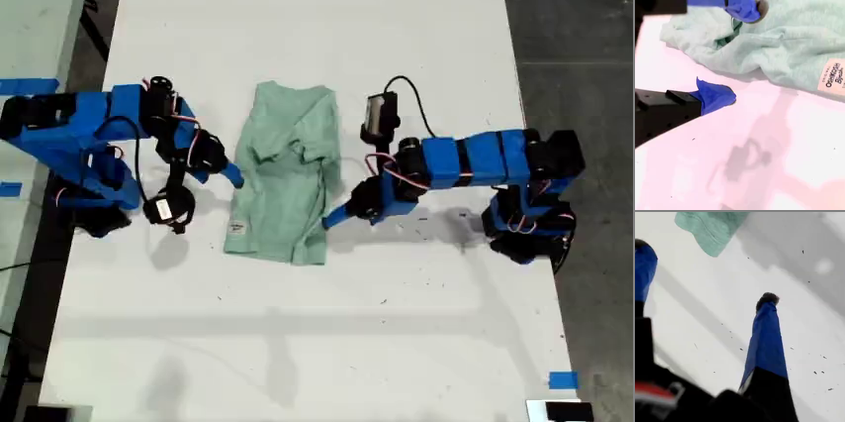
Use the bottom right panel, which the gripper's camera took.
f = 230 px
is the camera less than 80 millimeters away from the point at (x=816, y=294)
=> No
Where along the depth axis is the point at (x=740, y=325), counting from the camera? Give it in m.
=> About 0.241 meters
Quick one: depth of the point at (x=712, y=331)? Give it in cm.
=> About 26.7 centimeters
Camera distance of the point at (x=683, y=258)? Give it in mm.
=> About 224 millimeters
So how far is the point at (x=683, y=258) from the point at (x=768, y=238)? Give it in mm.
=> About 89 millimeters
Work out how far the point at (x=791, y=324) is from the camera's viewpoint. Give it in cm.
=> About 20.7 centimeters
